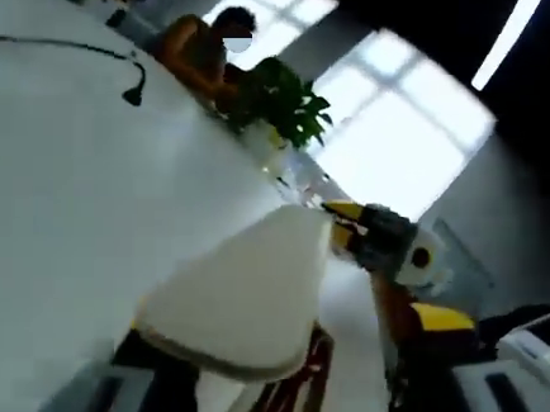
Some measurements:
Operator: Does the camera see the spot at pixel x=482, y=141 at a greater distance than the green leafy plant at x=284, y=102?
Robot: yes
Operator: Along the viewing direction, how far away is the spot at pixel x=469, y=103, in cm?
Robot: 208.6 centimetres
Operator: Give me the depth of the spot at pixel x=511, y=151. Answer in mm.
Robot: 1891 millimetres
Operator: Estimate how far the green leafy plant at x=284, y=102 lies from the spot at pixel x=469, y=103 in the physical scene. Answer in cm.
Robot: 241.7 centimetres
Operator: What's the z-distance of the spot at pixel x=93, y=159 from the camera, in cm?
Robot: 20.1 centimetres
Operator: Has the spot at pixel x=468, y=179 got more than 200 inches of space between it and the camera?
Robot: no
